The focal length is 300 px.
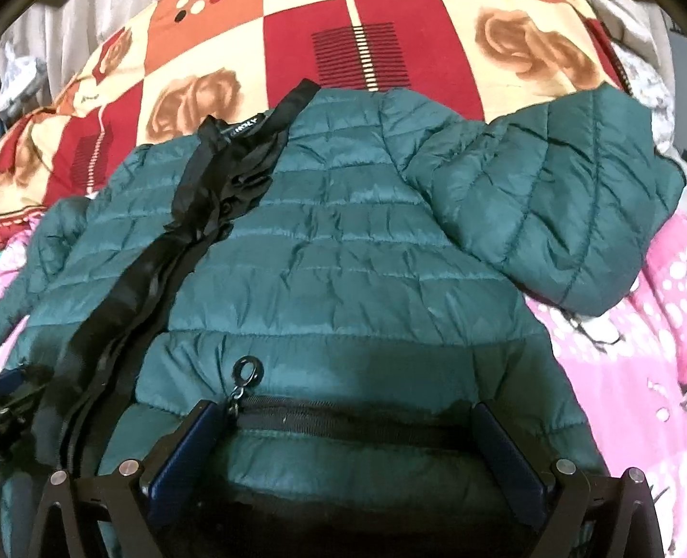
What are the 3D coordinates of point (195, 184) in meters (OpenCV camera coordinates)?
(-0.154, -0.104, 0.275)

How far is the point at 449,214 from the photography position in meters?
0.20

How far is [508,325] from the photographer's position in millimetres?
120

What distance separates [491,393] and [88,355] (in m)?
0.20

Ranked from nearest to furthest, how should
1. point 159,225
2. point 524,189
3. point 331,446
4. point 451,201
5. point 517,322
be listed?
point 331,446 → point 517,322 → point 524,189 → point 451,201 → point 159,225

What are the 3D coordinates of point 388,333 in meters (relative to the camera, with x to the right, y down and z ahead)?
(0.018, 0.022, 0.119)

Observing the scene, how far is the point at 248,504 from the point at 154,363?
0.253 feet

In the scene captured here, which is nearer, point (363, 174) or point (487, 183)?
point (487, 183)

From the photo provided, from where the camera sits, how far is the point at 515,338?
112mm

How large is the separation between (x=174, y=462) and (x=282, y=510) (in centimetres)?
3.6

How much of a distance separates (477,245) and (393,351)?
102mm

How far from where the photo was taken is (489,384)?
98 millimetres

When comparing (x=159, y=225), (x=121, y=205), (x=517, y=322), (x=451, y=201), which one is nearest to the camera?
(x=517, y=322)

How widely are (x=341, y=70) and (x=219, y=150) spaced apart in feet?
0.63

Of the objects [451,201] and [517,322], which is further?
[451,201]

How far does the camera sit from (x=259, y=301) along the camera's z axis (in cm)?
14.0

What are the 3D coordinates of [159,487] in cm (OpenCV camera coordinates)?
(-4.8, 5.1, 5.1)

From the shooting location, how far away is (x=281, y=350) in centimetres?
11.5

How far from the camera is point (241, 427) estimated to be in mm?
91

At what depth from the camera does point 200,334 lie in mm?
125

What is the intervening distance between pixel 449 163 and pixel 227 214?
7.28 inches

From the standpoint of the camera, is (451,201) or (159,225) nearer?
(451,201)

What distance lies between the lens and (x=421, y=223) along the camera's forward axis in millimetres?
214
